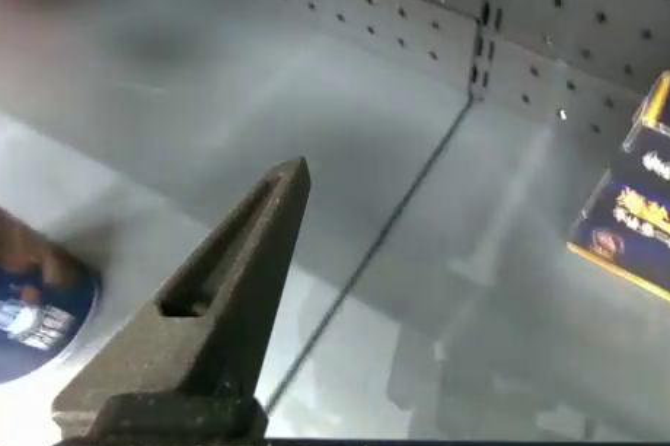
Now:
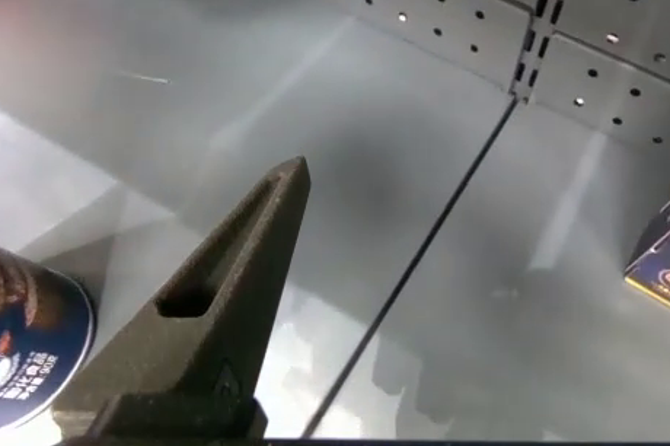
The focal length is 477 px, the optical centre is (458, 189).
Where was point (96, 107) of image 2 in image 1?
[98, 115]
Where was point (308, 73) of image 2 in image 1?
[287, 82]
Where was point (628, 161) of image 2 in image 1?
[571, 148]
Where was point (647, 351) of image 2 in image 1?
[586, 306]
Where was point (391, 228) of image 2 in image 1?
[361, 209]
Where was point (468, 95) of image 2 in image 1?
[429, 97]
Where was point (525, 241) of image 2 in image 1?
[479, 217]
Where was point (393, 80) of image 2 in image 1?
[364, 86]
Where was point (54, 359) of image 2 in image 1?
[66, 315]
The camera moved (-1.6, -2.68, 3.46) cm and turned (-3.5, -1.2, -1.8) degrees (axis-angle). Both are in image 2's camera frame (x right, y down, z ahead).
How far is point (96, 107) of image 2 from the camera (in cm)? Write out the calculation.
Match in image 1: (98, 115)
Lens distortion: small
With the camera's turn undone = (98, 115) rotated by (3.5, 1.2, 1.8) degrees = (112, 75)
Disparity in y = 75 − 107 = -32 px
Pixels from centre = 75 − 189 = -114 px
Depth = (focal length × move down − pixels from centre × move ahead) ÷ disparity = (477 × (-2.68) − (-114) × 3.46) ÷ (-32) = (-1278.36 − (-394.44)) ÷ (-32) = -883.92 ÷ (-32) = 27.6 cm
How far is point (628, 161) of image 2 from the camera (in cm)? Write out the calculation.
Match in image 1: (571, 148)
Lens distortion: small
With the camera's turn undone = (571, 148) rotated by (3.5, 1.2, 1.8) degrees = (584, 122)
Disparity in x = 584 − 628 = -44 px
Pixels from centre = 584 − 458 = 126 px
Depth = (focal length × move right − pixels from centre × move ahead) ÷ disparity = (477 × (-1.6) − 126 × 3.46) ÷ (-44) = (-763.2 − 435.96) ÷ (-44) = -1199.16 ÷ (-44) = 27.3 cm
